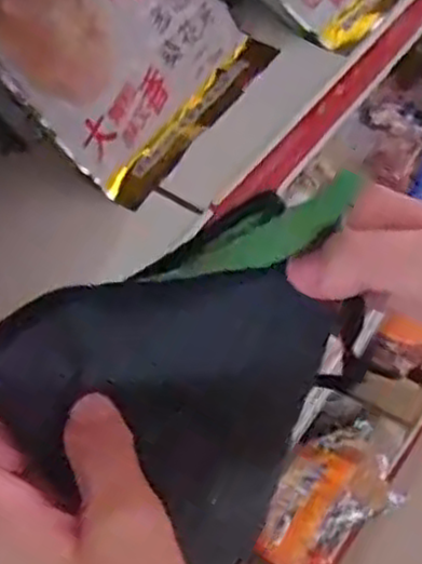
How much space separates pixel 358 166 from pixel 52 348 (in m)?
0.733

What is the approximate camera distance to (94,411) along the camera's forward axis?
26.1 cm

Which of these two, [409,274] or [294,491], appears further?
[294,491]

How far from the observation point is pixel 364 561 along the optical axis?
1190 millimetres

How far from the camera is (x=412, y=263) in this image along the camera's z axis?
0.837 ft

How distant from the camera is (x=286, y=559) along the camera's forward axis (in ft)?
3.596

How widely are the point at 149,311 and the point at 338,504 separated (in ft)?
3.066

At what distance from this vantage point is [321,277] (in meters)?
0.256

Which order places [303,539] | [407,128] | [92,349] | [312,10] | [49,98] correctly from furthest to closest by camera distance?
[303,539], [407,128], [312,10], [49,98], [92,349]

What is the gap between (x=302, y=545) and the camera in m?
1.108

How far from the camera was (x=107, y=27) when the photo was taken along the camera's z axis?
556 millimetres

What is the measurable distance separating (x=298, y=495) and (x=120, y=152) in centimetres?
72.0

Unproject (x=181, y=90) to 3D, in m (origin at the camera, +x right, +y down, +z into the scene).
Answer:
(-0.022, -0.143, 0.583)

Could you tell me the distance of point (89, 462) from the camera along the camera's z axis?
0.804 ft

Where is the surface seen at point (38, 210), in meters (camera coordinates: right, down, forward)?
(-0.127, -0.053, 0.577)

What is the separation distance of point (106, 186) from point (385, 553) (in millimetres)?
858

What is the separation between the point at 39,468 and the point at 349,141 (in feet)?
2.429

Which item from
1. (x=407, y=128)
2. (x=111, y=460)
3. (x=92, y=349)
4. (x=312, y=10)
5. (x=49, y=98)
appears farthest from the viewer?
(x=407, y=128)

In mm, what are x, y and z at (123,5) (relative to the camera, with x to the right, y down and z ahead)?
(-63, -198, 562)

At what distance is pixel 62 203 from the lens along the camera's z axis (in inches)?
22.54

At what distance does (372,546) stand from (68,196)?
0.849 metres

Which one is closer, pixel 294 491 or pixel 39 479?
pixel 39 479

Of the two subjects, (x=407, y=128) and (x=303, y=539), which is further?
(x=303, y=539)
